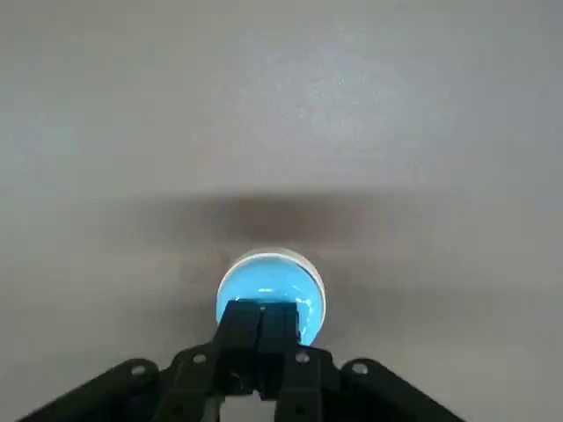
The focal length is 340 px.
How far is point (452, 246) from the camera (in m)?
0.19
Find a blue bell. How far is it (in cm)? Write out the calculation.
Position in the image: (270, 280)
Endpoints: (221, 279), (326, 303)
Apparent size = √((326 − 221)² + (303 − 279)²) = 108 px
Physical size ≈ 5.9 cm
Depth = focal length × physical size / apparent size = 340 × 5.9 / 108 = 18.6 cm
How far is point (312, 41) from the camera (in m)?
0.18
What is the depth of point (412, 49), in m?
0.18
